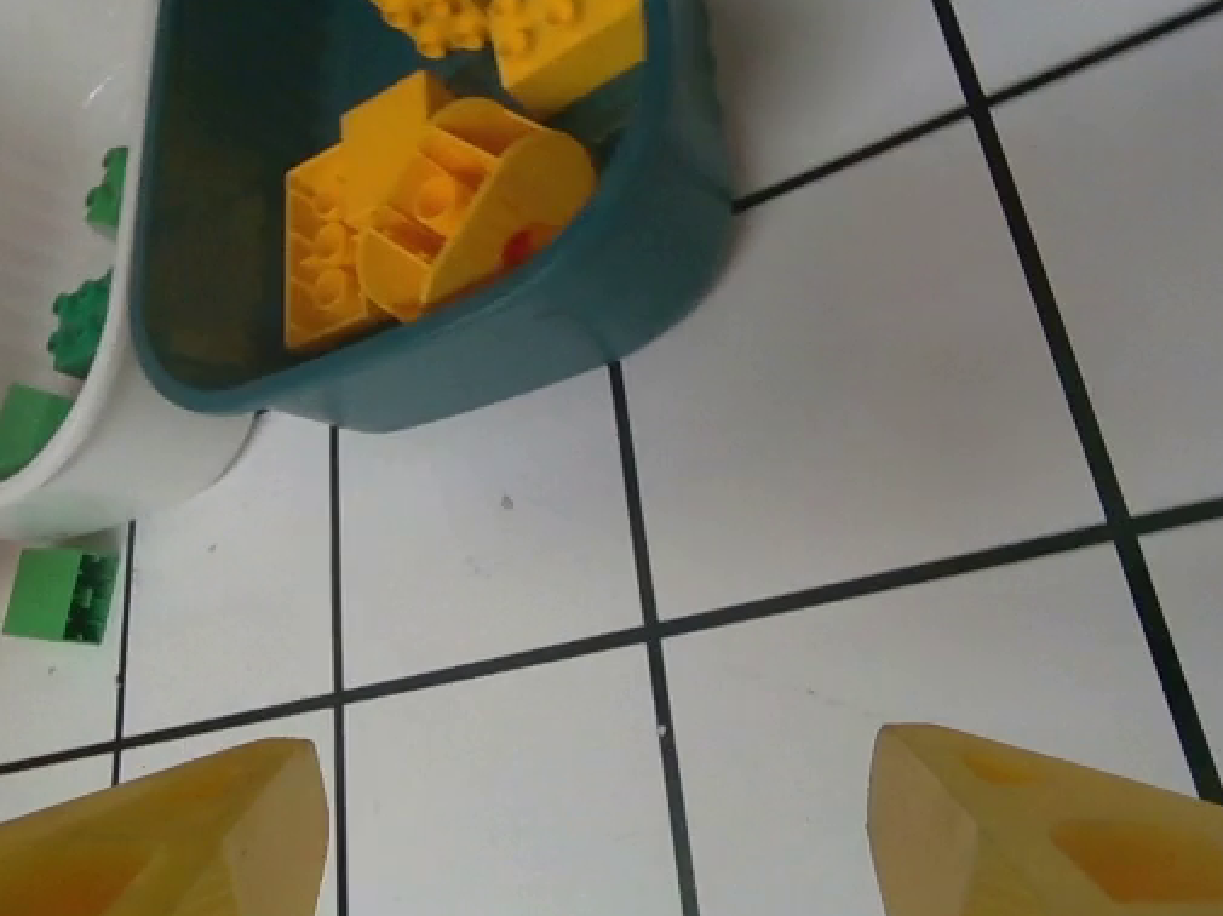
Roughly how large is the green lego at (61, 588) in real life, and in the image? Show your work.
Actual size ≈ 3.2 cm
Edge pixels: (52, 640), (69, 547)
Apparent size = √((69 − 52)² + (640 − 547)²) = 95 px
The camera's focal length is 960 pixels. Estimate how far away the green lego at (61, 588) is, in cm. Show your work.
Distance = focal length × actual size ÷ apparent size = 960 × 3.2 ÷ 95 = 32.3 cm
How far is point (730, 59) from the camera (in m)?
0.26
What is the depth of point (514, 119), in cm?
25.6
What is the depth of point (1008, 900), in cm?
6.4
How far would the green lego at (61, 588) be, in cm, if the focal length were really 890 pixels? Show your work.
Distance = focal length × actual size ÷ apparent size = 890 × 3.2 ÷ 95 = 30.0 cm
